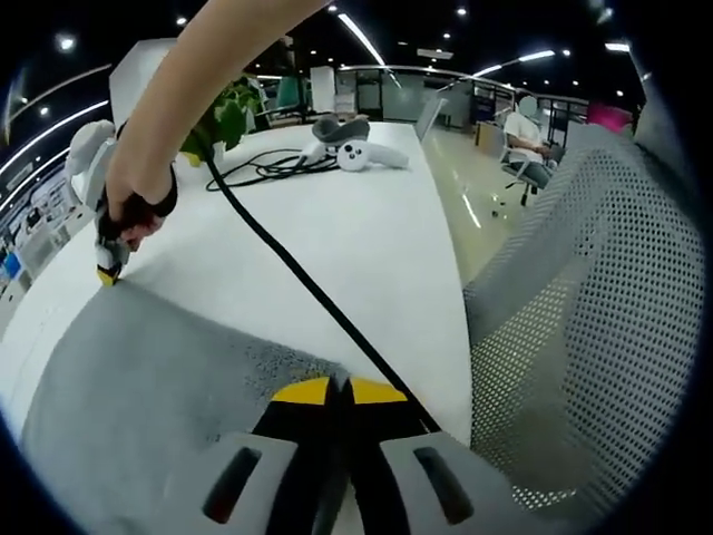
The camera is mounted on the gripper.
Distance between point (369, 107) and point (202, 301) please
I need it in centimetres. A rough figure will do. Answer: 641
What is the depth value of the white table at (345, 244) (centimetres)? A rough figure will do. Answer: 23
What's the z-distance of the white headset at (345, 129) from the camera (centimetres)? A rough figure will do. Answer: 52
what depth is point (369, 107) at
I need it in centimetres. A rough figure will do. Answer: 498
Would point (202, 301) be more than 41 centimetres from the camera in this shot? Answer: Nope.
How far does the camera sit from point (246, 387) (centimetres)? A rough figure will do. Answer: 12
